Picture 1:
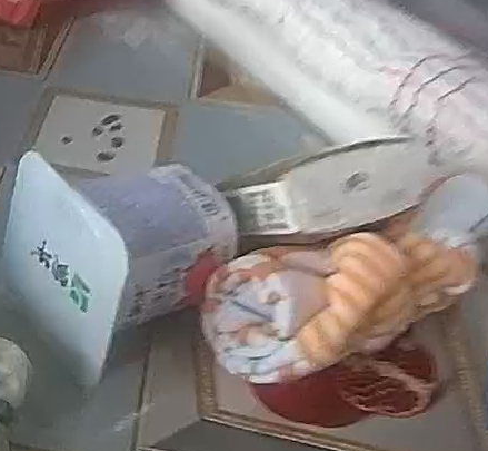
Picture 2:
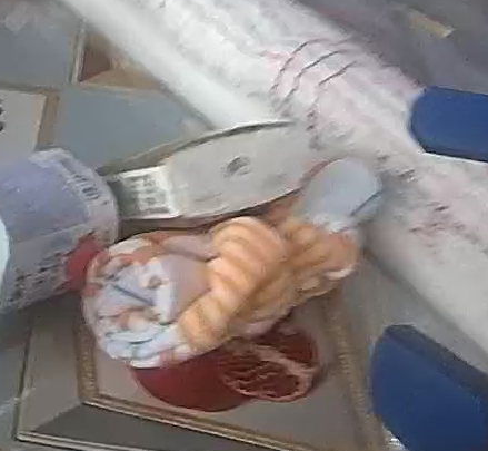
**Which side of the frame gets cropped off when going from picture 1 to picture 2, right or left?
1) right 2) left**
2

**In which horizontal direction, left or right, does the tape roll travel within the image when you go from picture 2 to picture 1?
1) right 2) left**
1

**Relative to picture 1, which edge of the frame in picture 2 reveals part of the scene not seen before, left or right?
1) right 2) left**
1

